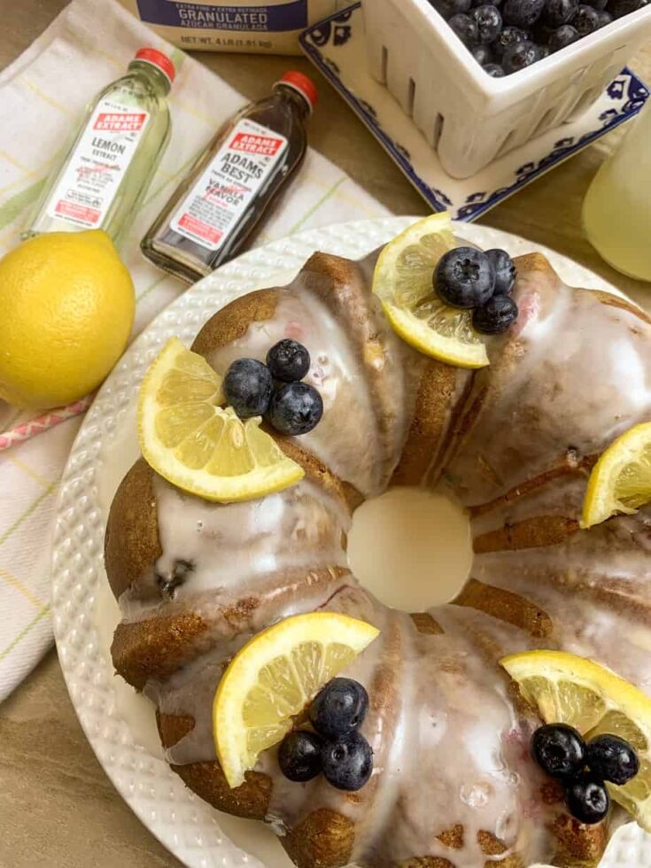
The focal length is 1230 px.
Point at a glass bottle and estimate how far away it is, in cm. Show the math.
Location: (234, 183)
Edges: (166, 270), (310, 81)
Span in pixels = √((310 − 166)² + (270 − 81)²) = 238 px
Actual span ≈ 9.9 cm
Depth = focal length × actual span ÷ span in pixels = 1230 × 9.9 ÷ 238 = 51.2 cm
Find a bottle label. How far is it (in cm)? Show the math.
Location: (229, 183)
Edges: (190, 238), (268, 130)
Span in pixels = √((268 − 190)² + (238 − 130)²) = 133 px
Actual span ≈ 5.5 cm
Depth = focal length × actual span ÷ span in pixels = 1230 × 5.5 ÷ 133 = 50.9 cm
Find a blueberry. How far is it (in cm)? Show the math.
Location: (339, 708)
Edges: (317, 732), (360, 685)
Span in pixels = √((360 − 317)² + (732 − 685)²) = 64 px
Actual span ≈ 2.0 cm
Depth = focal length × actual span ÷ span in pixels = 1230 × 2.0 ÷ 64 = 38.4 cm
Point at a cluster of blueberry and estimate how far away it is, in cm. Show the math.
Location: (331, 740)
Edges: (311, 779), (353, 681)
Span in pixels = √((353 − 311)² + (779 − 681)²) = 107 px
Actual span ≈ 3.3 cm
Depth = focal length × actual span ÷ span in pixels = 1230 × 3.3 ÷ 107 = 37.9 cm
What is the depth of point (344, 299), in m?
0.429
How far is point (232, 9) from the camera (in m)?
0.527
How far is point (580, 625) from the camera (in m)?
0.410
